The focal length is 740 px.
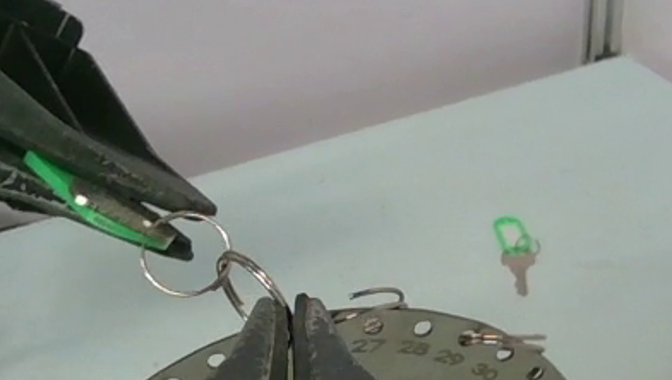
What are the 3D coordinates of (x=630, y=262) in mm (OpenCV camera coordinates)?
(220, 55, 562)

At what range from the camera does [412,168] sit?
706 millimetres

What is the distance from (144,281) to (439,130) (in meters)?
0.329

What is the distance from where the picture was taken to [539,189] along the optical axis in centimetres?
65.2

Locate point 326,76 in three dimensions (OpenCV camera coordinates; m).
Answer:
(-0.012, -0.124, 0.814)

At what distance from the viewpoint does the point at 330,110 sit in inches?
32.93

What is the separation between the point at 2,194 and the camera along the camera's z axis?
171 millimetres

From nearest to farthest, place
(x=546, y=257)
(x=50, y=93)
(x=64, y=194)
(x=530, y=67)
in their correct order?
(x=64, y=194), (x=50, y=93), (x=546, y=257), (x=530, y=67)

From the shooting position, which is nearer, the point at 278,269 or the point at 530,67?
the point at 278,269

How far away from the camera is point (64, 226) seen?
27.99 inches

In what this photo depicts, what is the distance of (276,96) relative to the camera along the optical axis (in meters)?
0.810

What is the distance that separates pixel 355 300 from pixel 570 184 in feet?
0.736

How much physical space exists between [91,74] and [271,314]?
120mm

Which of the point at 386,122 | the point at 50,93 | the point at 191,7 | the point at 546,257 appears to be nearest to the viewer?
the point at 50,93

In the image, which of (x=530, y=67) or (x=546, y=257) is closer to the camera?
(x=546, y=257)

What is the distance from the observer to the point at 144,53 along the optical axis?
744 millimetres

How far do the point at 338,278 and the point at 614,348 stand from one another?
8.26 inches

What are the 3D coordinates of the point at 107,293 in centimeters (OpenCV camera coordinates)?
(-19.5, 8.8, 61.5)

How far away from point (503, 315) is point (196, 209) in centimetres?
39.8

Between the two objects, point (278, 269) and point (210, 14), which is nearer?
point (278, 269)

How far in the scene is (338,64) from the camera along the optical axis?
81.2 centimetres

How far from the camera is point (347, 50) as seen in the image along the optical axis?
80.5cm

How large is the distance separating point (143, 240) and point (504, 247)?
18.14 inches
